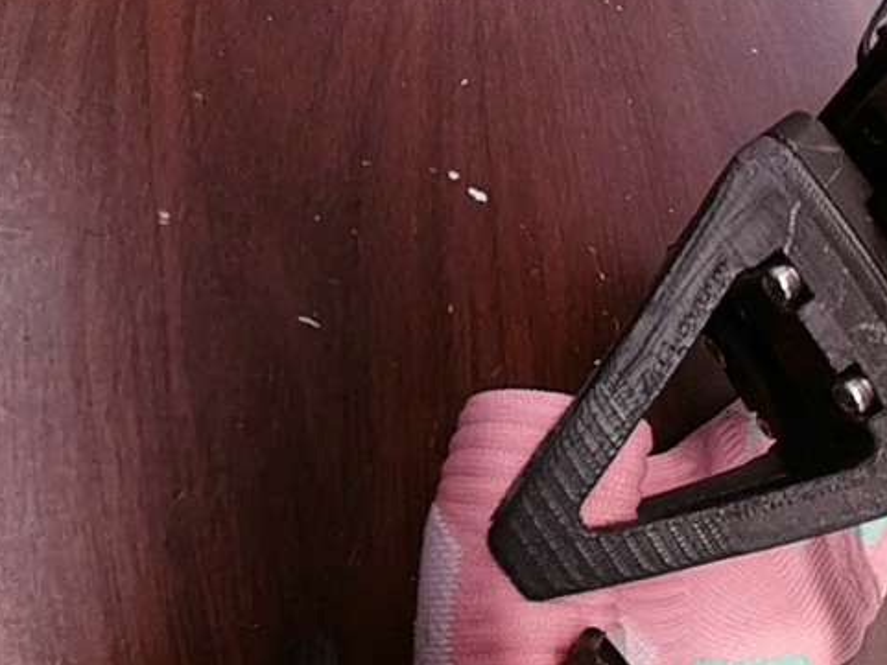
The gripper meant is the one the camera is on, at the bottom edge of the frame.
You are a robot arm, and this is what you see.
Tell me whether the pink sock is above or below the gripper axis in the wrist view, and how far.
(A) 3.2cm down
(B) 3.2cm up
(A) 3.2cm down
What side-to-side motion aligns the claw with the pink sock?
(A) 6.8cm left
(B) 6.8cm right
(B) 6.8cm right
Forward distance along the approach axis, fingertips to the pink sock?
2.3cm
